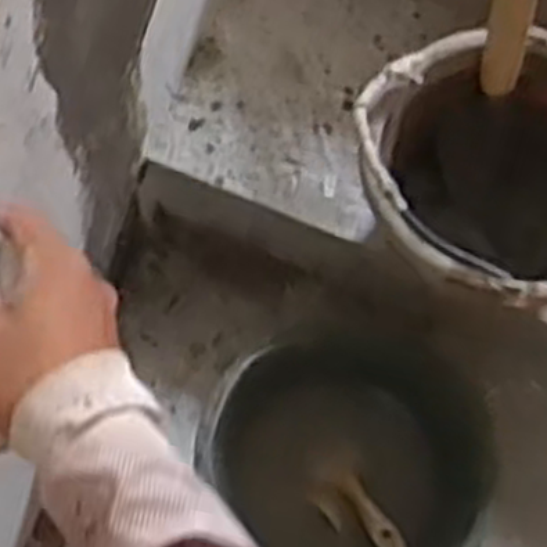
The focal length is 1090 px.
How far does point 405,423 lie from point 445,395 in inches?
2.07

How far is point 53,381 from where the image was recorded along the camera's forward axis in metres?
0.453

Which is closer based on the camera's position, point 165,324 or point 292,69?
point 292,69

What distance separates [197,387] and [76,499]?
2.509 feet

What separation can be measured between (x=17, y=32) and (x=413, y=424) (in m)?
0.627

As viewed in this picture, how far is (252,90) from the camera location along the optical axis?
3.728 feet

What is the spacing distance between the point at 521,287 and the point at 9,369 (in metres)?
0.538

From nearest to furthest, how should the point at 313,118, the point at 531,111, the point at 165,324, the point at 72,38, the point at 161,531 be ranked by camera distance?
the point at 161,531
the point at 72,38
the point at 531,111
the point at 313,118
the point at 165,324

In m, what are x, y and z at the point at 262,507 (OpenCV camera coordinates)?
(-0.012, 0.244, 1.151)

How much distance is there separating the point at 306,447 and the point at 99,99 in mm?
456

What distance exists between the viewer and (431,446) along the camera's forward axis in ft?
3.660

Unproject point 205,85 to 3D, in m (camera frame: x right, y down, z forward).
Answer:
(-0.071, -0.197, 1.132)

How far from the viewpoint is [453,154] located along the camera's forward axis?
41.74 inches

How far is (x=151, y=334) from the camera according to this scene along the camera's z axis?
128.1cm

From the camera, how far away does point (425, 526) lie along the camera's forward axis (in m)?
1.122

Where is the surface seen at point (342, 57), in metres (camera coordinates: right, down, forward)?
(0.073, -0.227, 1.147)

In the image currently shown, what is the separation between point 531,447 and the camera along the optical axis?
1.206m

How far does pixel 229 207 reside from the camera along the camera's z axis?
122.5 cm

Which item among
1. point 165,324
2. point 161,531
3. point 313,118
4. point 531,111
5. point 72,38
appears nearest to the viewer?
point 161,531

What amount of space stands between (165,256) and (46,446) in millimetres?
826

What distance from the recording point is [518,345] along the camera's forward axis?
1.218 m

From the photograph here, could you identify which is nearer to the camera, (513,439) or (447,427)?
(447,427)

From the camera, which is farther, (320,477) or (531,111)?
(320,477)
